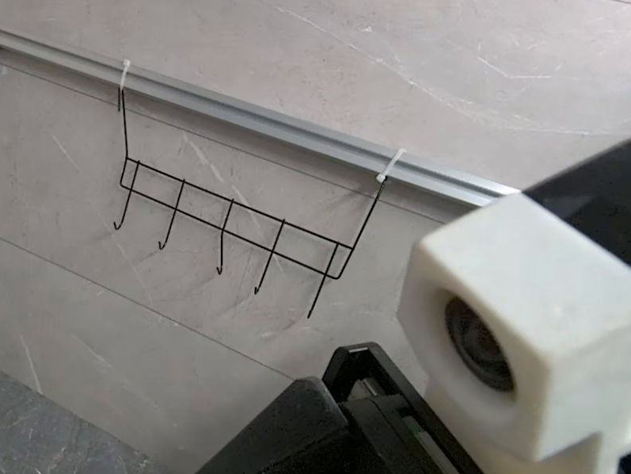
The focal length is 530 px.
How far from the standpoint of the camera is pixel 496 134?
2.399 ft

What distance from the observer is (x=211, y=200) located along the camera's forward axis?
0.760 metres

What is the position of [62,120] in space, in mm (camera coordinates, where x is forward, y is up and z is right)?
(768, 173, -385)

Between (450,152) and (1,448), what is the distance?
0.658 metres

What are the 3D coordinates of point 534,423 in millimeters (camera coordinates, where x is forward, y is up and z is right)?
(96, -28, 32)

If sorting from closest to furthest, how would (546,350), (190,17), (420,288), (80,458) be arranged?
(546,350)
(420,288)
(80,458)
(190,17)

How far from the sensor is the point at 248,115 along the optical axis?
73.1 cm

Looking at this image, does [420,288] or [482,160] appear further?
[482,160]

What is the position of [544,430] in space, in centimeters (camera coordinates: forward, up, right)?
(9.6, -2.9, 3.3)

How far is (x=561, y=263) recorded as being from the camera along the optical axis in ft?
0.320

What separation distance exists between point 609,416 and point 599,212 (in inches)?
1.20

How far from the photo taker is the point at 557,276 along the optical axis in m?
0.096

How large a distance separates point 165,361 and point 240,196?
0.259m

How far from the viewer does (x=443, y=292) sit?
106 millimetres

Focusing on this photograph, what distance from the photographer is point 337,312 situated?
75.5cm

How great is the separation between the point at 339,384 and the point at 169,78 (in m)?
0.647

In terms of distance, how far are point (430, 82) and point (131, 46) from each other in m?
0.397

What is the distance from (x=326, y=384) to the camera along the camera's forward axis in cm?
17.1

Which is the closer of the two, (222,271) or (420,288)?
(420,288)

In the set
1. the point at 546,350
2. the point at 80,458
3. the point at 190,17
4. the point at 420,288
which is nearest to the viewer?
the point at 546,350

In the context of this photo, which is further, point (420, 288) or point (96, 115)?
point (96, 115)

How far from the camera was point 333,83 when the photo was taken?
0.740 m

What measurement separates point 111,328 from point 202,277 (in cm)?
17.2
